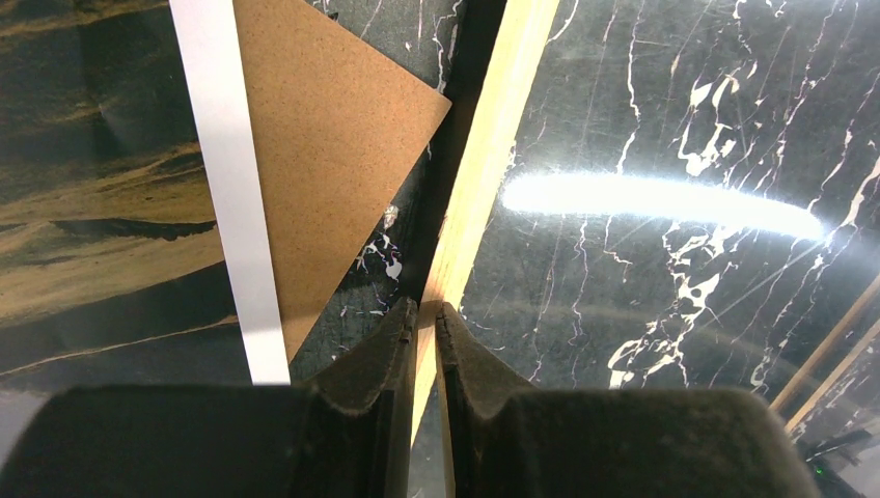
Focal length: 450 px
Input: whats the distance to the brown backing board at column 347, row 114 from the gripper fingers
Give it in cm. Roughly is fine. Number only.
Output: 7
